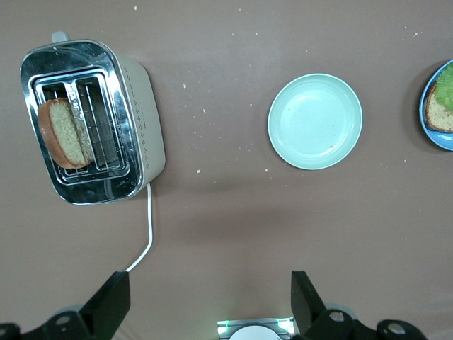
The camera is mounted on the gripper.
1. With pixel columns counted from the left edge, is the toaster's column minus the centre column positive or negative?
Negative
2. If we cropped this photo down to only its left half, would the blue plate at 315,113 still be in it?
No
3. If you cut the picture in two and binned the half without the toaster, which half, right or left, did you bin?
Right
